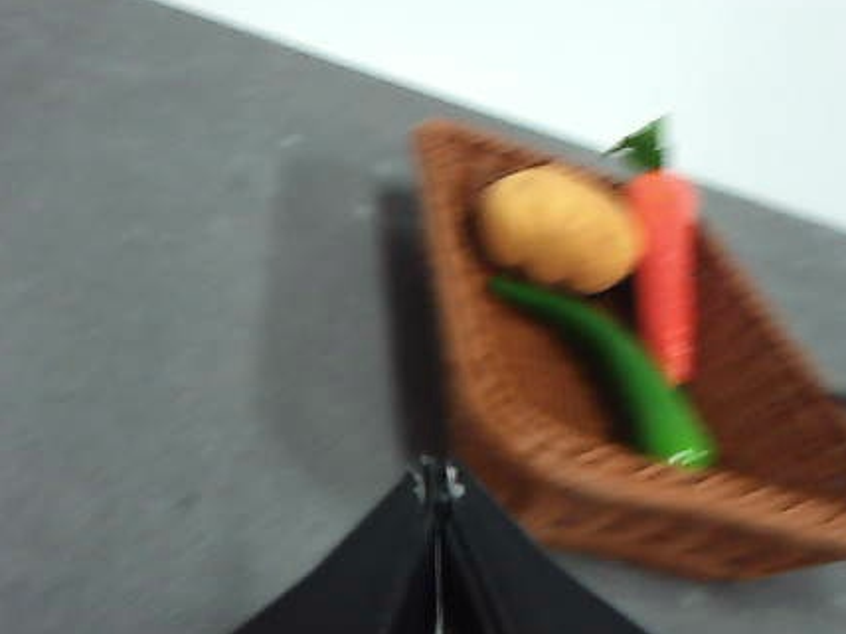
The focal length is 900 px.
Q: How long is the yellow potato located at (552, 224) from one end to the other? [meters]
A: 0.092 metres, roughly.
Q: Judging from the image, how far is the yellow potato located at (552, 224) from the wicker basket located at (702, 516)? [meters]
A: roughly 0.209 metres
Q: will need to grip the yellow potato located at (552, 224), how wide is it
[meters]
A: Best guess: 0.065 metres.
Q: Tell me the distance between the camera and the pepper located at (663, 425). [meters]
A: Maybe 0.376 metres.
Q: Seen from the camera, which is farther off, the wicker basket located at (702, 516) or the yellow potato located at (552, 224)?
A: Looks like the yellow potato.
